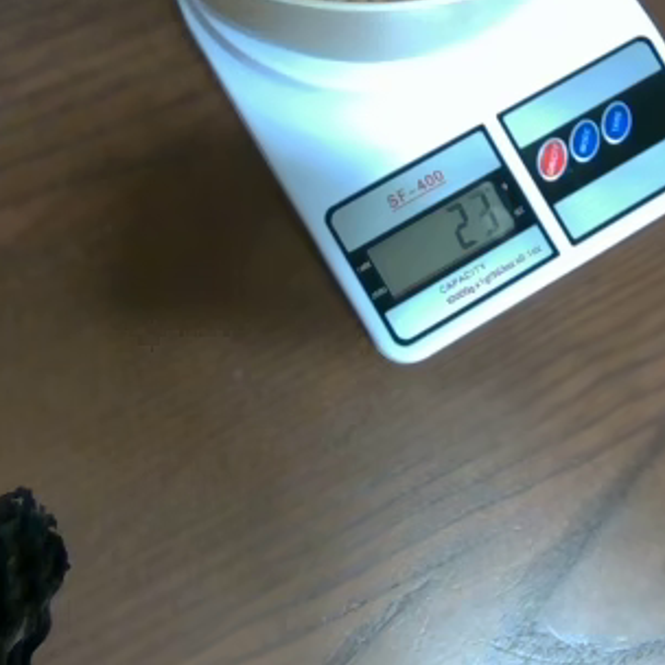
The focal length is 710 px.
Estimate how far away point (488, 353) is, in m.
0.263
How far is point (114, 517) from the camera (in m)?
0.247
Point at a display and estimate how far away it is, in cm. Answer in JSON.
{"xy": [467, 226], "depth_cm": 25.4}
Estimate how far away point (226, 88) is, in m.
0.258
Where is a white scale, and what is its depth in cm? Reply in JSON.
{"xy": [475, 160], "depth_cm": 25.6}
